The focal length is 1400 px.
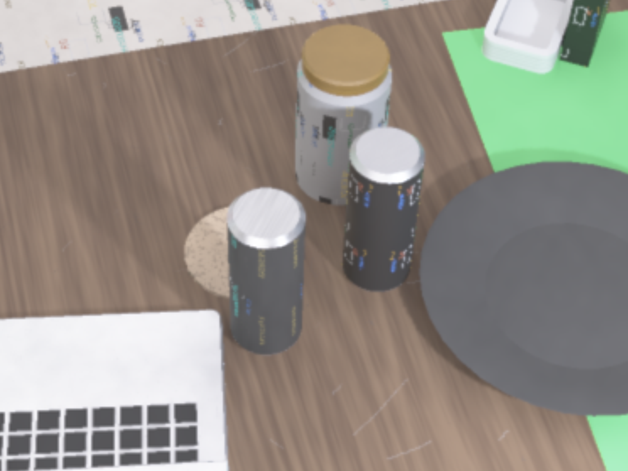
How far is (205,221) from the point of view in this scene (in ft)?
3.637

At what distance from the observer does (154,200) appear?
1.127 m

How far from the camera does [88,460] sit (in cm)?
96.2

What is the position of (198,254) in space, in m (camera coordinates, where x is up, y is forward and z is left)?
(-0.014, 1.088, 0.089)

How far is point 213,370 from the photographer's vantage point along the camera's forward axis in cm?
101.1

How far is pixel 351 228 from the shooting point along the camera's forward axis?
1.029 metres

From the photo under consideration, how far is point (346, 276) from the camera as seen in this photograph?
1.075 m

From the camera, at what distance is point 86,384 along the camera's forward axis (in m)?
1.001

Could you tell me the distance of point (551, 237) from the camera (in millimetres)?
1108

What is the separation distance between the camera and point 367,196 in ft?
3.244
